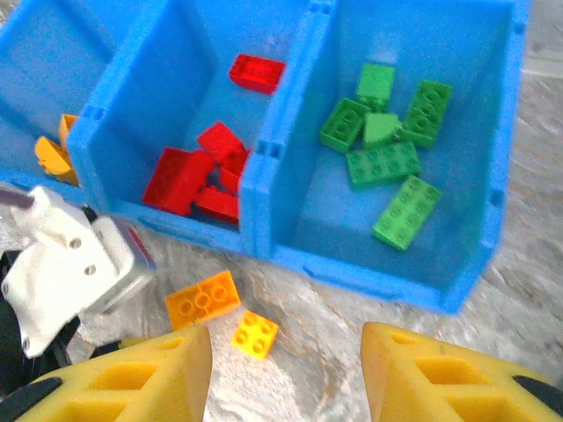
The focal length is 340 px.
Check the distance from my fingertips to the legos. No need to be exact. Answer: 0.26 m
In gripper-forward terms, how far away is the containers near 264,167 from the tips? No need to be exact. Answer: 0.16 m
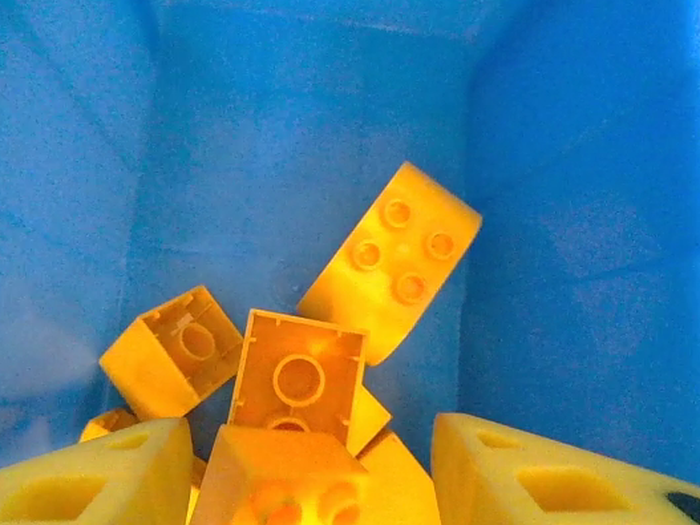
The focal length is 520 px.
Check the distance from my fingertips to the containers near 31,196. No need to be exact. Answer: 0.08 m
